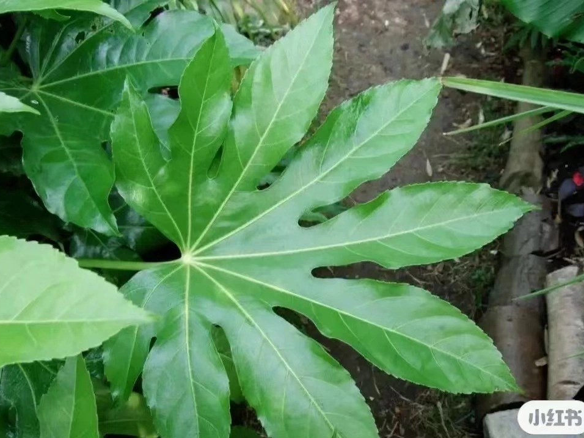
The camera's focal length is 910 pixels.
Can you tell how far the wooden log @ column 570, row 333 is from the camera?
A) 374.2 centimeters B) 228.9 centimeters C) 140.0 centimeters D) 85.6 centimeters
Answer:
C
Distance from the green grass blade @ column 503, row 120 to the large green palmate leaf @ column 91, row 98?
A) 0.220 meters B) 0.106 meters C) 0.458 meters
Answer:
C
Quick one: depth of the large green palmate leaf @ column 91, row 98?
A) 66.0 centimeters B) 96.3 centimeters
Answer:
B
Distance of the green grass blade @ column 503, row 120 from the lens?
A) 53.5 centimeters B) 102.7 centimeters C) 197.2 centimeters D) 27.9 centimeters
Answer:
B
